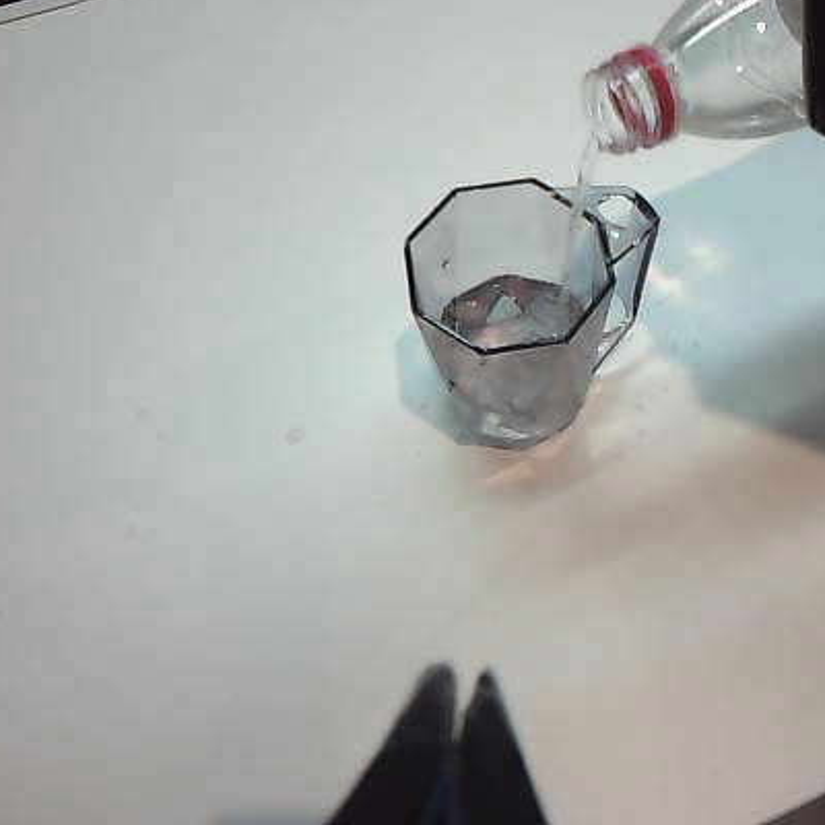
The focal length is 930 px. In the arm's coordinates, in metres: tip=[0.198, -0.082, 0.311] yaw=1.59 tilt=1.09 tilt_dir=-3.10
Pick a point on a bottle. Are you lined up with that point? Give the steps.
Bottle: pixel (722, 71)
Going straight down, the gripper lands: below the image
Offset right in the image ≈ 0.056 m
Offset up in the image ≈ 0.210 m
Image right, in the arm's axes = (cos(yaw), sin(yaw)) = (cos(1.59), sin(1.59)) = (-0.019, 1.000)
Image up, in the arm's axes = (-sin(yaw), cos(yaw)) = (-1.000, -0.019)
Move = offset right × image right + offset up × image up = 0.056 × (-0.019, 1.000) + 0.210 × (-1.000, -0.019) = (-0.211, 0.052) m
Target = tip + move = (0.198, -0.082) + (-0.211, 0.052) = (-0.013, -0.030) m
Length of the move = √((-0.211)² + 0.052²) = 0.217 m
Lined up (within 0.02 m)? 0.217 ≥ 0.02, so no
